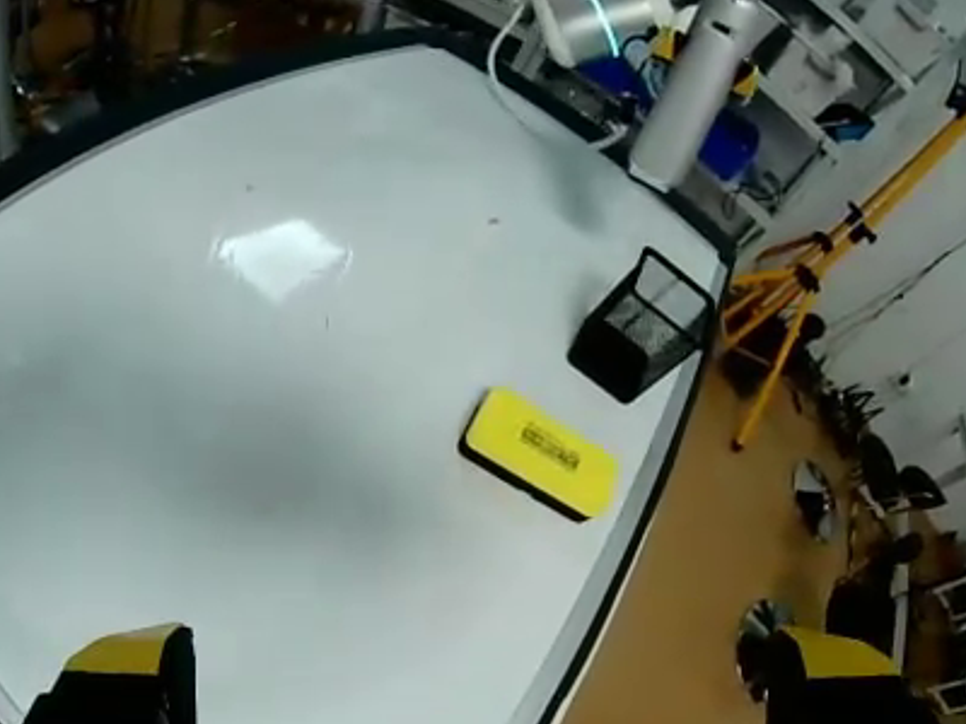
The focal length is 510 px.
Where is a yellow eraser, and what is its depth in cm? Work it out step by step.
Location: (513, 440)
Opposite edges: (473, 415), (611, 495)
Size in pixels = √((611 - 473)² + (495 - 415)²) = 160 px
Actual size ≈ 11.2 cm
Distance from the camera = focal length · actual size / size in pixels = 510 · 11.2 / 160 = 35.7 cm
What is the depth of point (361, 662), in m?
0.255
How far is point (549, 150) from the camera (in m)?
0.609
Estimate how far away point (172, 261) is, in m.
0.317
